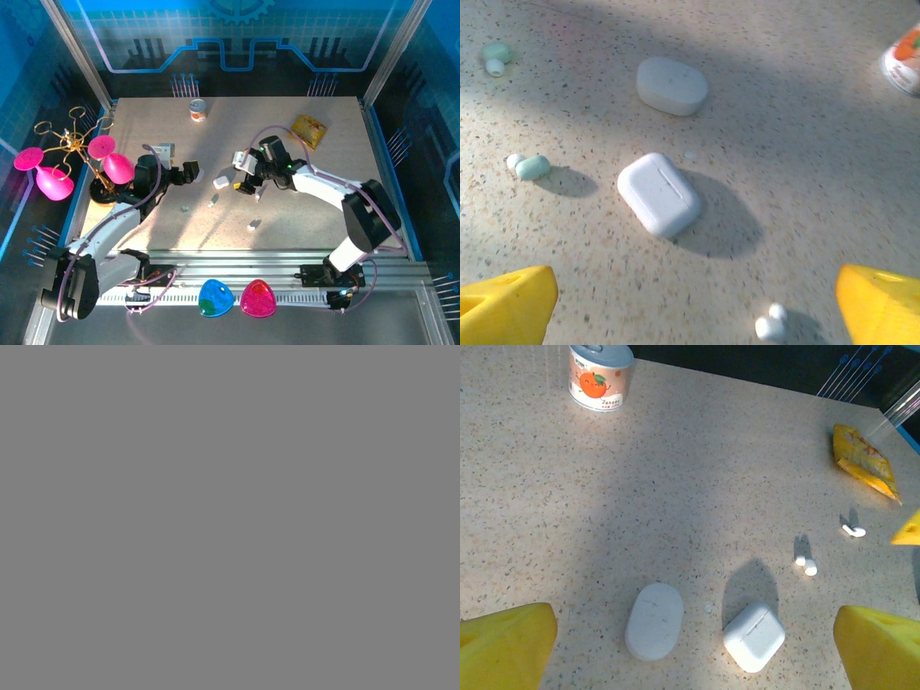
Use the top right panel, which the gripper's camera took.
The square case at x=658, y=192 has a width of 5.9 cm.
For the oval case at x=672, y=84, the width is 5.8 cm.
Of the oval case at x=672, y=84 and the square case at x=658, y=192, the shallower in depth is the square case.
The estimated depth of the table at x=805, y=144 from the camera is 26.8 cm.
